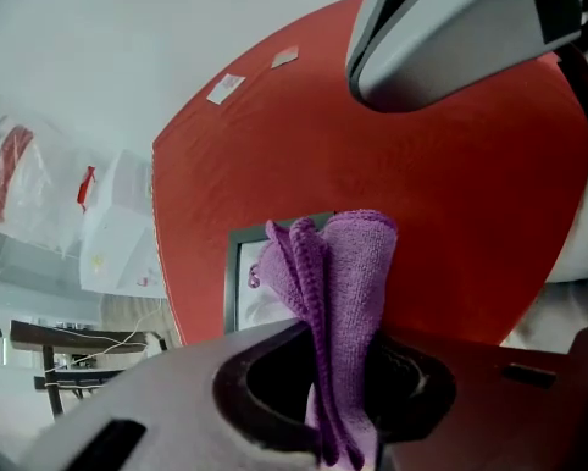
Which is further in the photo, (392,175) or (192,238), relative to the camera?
(192,238)

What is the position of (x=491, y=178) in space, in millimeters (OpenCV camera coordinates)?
(160, -47, 95)

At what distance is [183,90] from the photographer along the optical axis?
0.445 metres

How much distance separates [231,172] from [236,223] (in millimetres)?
82

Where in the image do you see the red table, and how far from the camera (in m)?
(464, 197), 0.105 m

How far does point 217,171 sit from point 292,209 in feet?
0.503

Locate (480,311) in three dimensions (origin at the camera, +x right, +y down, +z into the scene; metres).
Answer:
(0.124, 0.056, 0.083)

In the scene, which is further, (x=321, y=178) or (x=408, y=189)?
(x=321, y=178)

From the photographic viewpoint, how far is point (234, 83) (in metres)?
0.351

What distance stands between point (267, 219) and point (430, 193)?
15.2 cm

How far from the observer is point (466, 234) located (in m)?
0.099

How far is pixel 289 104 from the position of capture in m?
0.235

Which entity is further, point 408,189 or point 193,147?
point 193,147

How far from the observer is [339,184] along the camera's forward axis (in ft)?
0.529

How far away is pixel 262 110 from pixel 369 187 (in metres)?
0.226

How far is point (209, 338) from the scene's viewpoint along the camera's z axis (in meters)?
0.186

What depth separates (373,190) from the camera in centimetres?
14.4

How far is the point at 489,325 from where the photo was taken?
76 mm

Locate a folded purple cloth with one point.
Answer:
(354, 267)
